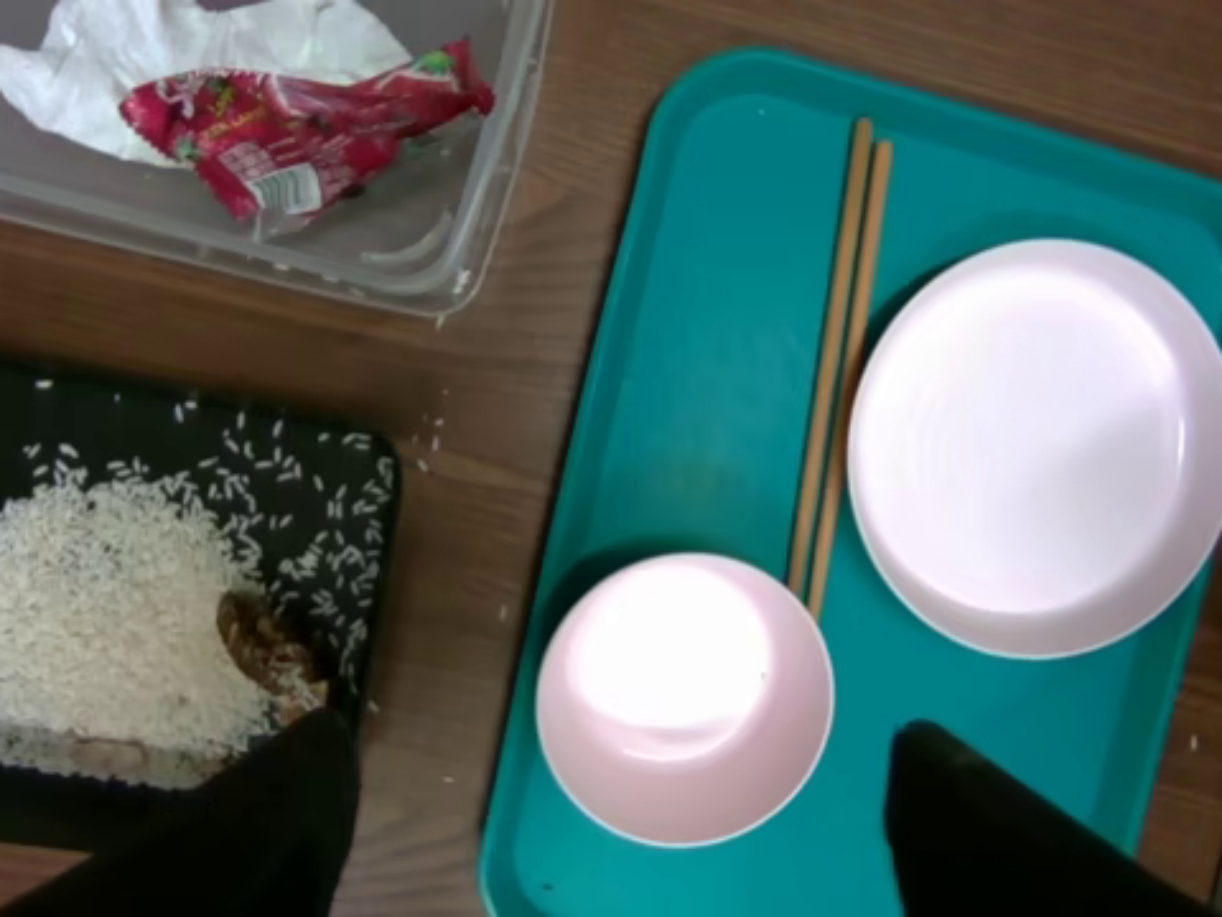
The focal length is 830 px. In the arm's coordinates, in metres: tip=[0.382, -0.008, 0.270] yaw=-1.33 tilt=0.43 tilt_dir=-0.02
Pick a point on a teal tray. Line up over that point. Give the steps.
Teal tray: at (688, 431)
Spot straight below the gripper: (553, 516)
Gap right in the picture: about 0.060 m
Gap up in the picture: about 0.037 m
Picture right, in the arm's axes = (cos(yaw), sin(yaw)) = (cos(-1.33), sin(-1.33)) = (0.238, -0.971)
Picture up, in the arm's axes = (-sin(yaw), cos(yaw)) = (0.971, 0.238)
Move = gap right * picture right + gap up * picture up = 0.060 * (0.238, -0.971) + 0.037 * (0.971, 0.238) = (0.050, -0.049) m
New position = tip + move = (0.382, -0.008) + (0.050, -0.049) = (0.432, -0.057) m
Distance to move = sqrt(0.050^2 + (-0.049)^2) = 0.070 m
Lined up to begin with (within 0.02 m)? 0.070 >= 0.02, so no
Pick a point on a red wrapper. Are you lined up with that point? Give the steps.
Red wrapper: at (281, 138)
Spot straight below the gripper: (553, 516)
Gap right in the picture: about -0.099 m
Gap up in the picture: about 0.141 m
Picture right, in the arm's axes = (cos(yaw), sin(yaw)) = (cos(-1.33), sin(-1.33)) = (0.238, -0.971)
Picture up, in the arm's axes = (-sin(yaw), cos(yaw)) = (0.971, 0.238)
Move = gap right * picture right + gap up * picture up = -0.099 * (0.238, -0.971) + 0.141 * (0.971, 0.238) = (0.113, 0.130) m
New position = tip + move = (0.382, -0.008) + (0.113, 0.130) = (0.495, 0.122) m
Distance to move = sqrt(0.113^2 + 0.130^2) = 0.172 m
Lined up (within 0.02 m)? 0.172 >= 0.02, so no
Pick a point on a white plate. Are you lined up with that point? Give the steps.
White plate: at (1045, 421)
Spot straight below the gripper: (553, 516)
Gap right in the picture: about 0.227 m
Gap up in the picture: about 0.043 m
Picture right, in the arm's axes = (cos(yaw), sin(yaw)) = (cos(-1.33), sin(-1.33)) = (0.238, -0.971)
Picture up, in the arm's axes = (-sin(yaw), cos(yaw)) = (0.971, 0.238)
Move = gap right * picture right + gap up * picture up = 0.227 * (0.238, -0.971) + 0.043 * (0.971, 0.238) = (0.096, -0.210) m
New position = tip + move = (0.382, -0.008) + (0.096, -0.210) = (0.478, -0.218) m
Distance to move = sqrt(0.096^2 + (-0.210)^2) = 0.231 m
Lined up (within 0.02 m)? 0.231 >= 0.02, so no
